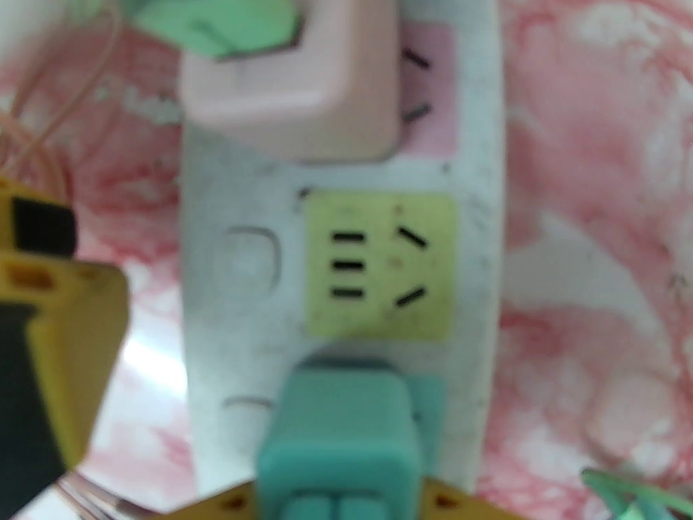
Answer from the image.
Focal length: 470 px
Query: Scanning the photo from top to bottom, do you reach the yellow socket at (379, 270) after the teal square plug at (339, 429)?
Result: no
Query: With image x growing to the right, if the target is the white plastic power strip at (480, 290) and the gripper is at the pink square charger at (286, 102), is the error (target x minus gripper x) positive or negative?
Result: positive
Query: If pixels are streamed from the bottom row upward, does the teal square plug at (339, 429) arrive before the pink square charger at (286, 102)?
Result: yes
Query: Would turning the camera left swing it away from or toward the white plastic power strip at (480, 290)?
Result: away from
